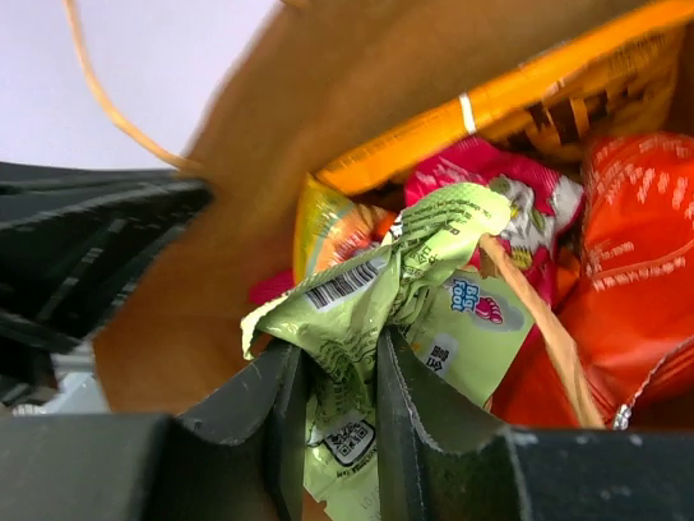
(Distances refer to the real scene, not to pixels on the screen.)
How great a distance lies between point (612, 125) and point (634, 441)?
0.23 m

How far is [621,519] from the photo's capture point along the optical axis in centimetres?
3.0

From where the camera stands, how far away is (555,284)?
23.2 cm

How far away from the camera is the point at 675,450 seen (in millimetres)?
32

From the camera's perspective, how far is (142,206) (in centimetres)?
18.3

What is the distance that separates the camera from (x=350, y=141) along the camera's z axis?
22.8 centimetres

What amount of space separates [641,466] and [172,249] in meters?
0.21

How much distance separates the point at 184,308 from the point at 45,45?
0.30 m

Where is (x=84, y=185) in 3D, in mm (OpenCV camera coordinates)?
(-91, -26, 174)

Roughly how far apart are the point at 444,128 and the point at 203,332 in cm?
14.8

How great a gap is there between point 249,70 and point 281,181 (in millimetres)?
57

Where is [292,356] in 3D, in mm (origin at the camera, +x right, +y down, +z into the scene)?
(-12, 21, 108)

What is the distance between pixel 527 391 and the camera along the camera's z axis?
0.18m

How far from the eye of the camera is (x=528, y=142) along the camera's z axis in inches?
8.83

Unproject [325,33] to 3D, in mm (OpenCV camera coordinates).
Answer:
(-8, -83, 184)

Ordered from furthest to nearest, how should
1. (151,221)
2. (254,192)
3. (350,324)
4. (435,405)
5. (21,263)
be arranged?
(254,192), (151,221), (21,263), (350,324), (435,405)

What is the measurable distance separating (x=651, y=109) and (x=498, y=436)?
0.772ft

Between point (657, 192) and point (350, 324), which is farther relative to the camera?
point (657, 192)

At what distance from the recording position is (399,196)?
238 millimetres

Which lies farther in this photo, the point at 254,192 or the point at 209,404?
the point at 254,192

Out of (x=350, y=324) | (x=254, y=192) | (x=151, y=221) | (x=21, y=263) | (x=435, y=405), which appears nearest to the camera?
(x=435, y=405)

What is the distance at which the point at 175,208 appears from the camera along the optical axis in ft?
0.64

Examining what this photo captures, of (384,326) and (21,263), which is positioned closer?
(384,326)
